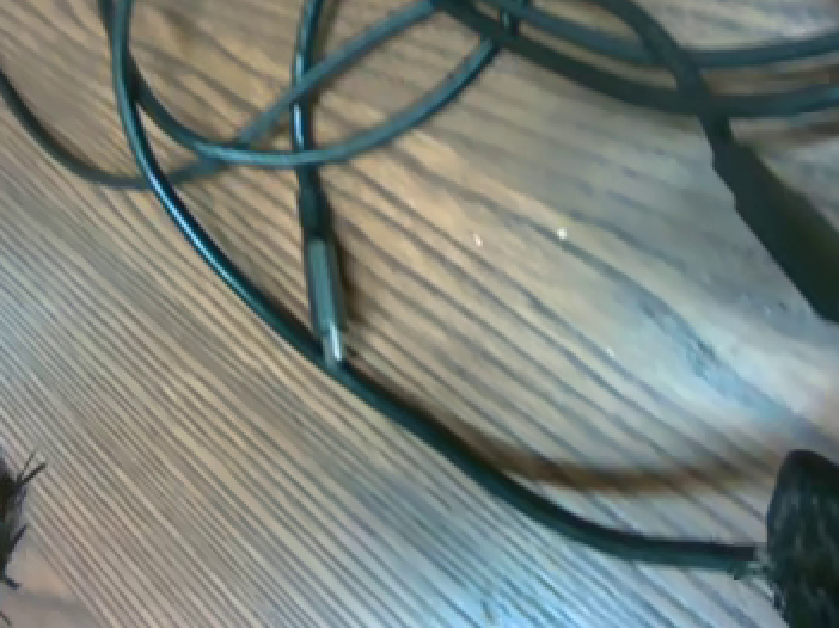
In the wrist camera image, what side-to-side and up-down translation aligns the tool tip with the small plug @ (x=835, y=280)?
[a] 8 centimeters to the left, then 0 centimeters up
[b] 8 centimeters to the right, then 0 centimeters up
b
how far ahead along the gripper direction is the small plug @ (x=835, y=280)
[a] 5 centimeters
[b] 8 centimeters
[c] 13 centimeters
a
